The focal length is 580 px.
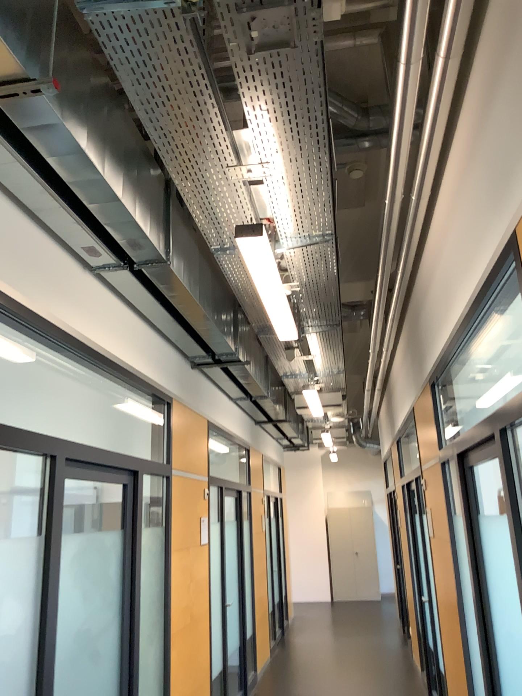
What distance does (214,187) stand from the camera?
2676mm

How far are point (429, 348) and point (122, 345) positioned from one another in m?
1.86

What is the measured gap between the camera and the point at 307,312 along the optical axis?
4238 mm

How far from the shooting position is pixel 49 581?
2.32 m

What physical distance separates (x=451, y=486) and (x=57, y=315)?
2764 millimetres

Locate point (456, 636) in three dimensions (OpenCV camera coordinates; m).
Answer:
(1.30, 1.95, 3.80)

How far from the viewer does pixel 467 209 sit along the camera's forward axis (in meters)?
2.33

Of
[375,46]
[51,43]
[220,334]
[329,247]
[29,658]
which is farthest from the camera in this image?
[220,334]

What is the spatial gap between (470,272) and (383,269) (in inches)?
79.1

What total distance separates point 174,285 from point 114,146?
1120 millimetres

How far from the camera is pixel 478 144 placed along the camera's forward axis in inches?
82.8

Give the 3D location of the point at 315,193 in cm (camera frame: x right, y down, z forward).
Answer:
(27, -71, 276)

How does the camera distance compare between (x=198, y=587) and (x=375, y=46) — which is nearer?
(x=375, y=46)

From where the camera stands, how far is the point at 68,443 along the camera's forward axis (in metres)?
2.55

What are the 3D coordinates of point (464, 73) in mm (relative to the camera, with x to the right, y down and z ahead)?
(829, -1081, 2336)

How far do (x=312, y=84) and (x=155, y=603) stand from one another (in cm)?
287

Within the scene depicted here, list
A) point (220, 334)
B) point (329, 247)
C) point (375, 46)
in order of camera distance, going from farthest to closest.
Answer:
point (220, 334)
point (329, 247)
point (375, 46)

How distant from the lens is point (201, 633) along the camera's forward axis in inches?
169

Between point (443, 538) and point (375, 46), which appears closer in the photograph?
point (375, 46)

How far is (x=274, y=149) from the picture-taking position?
2.42 m

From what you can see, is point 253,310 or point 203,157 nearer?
point 203,157

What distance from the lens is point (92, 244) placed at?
8.97 feet

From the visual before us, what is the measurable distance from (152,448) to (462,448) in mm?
2192
